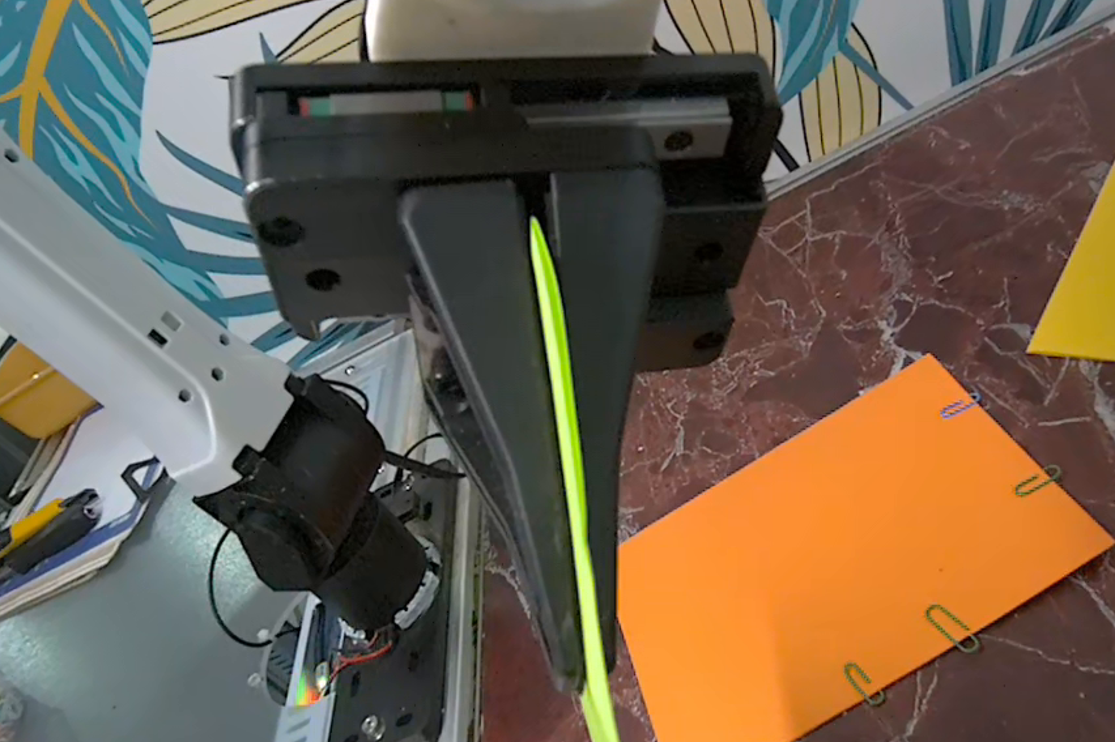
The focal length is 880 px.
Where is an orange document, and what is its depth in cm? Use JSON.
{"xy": [893, 532], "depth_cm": 41.9}
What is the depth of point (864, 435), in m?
0.46
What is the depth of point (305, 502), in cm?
43.3
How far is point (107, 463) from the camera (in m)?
0.86
